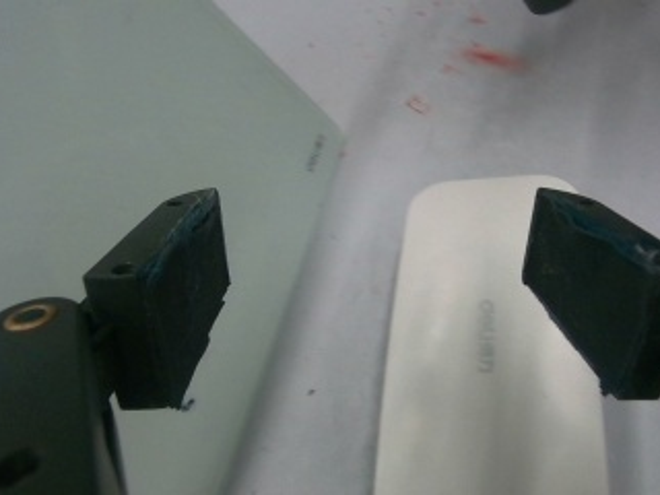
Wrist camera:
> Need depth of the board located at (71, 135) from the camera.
Around 0.142 m.
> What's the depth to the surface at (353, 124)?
Roughly 0.241 m.
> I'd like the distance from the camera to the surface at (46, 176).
0.136 m.
